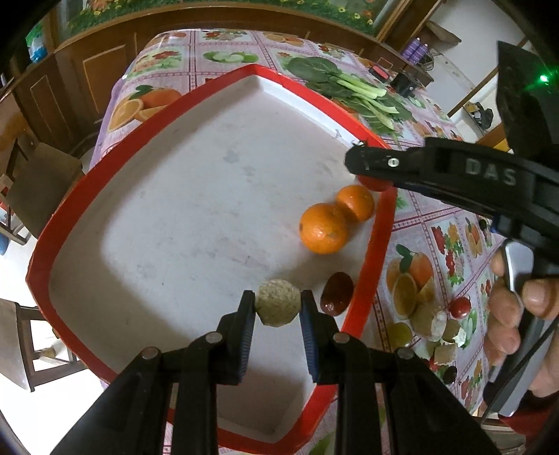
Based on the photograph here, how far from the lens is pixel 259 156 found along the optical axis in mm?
173

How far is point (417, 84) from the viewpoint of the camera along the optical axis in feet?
1.06

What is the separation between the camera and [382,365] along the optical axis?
6.5 centimetres

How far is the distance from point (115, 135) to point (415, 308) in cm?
34.5

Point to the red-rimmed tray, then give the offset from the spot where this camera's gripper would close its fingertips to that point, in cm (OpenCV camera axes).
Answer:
(146,129), offset (-9.8, -11.9, -0.6)

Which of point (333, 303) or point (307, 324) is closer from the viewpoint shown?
point (307, 324)

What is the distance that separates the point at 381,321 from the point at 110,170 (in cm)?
24.9

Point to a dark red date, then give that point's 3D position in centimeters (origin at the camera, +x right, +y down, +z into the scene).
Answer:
[337,293], at (4.1, 3.6, 13.8)

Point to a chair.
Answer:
[38, 182]

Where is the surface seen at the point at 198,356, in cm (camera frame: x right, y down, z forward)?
(-2.8, 4.2, 6.6)

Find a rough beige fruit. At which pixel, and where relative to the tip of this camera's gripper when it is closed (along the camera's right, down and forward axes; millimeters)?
(277,306), offset (1, 1, -17)

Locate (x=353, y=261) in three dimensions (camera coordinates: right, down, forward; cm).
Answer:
(6.3, 1.7, 16.8)

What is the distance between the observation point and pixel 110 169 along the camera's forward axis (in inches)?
4.38

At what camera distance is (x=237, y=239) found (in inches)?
5.63

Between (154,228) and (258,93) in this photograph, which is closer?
(154,228)

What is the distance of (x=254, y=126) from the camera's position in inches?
7.25

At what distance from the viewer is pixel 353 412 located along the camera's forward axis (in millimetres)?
44

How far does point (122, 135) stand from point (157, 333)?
0.17 m

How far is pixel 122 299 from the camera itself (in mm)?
104

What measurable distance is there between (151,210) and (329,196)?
14.4 cm

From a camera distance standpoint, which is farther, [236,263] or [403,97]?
[403,97]
